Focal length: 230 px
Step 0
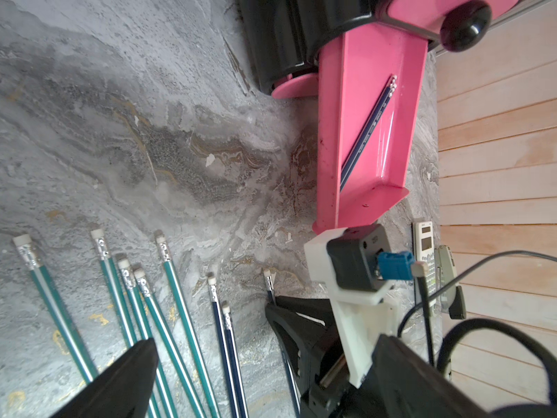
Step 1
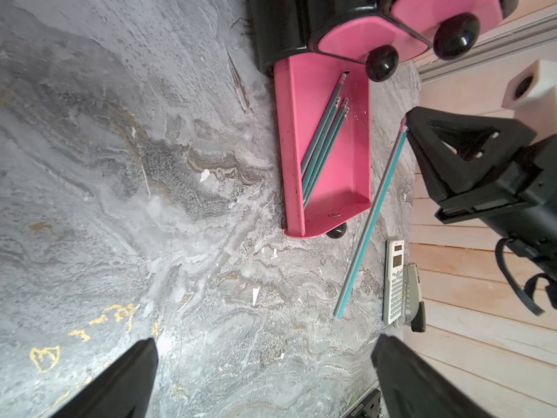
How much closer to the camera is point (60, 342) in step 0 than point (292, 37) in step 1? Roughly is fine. 7 cm
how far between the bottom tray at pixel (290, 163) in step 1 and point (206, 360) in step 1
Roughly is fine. around 19 cm
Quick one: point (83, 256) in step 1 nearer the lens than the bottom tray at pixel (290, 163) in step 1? yes
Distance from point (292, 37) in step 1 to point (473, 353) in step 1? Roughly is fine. around 75 cm
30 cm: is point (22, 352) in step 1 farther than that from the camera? no
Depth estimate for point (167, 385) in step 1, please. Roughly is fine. around 19 cm
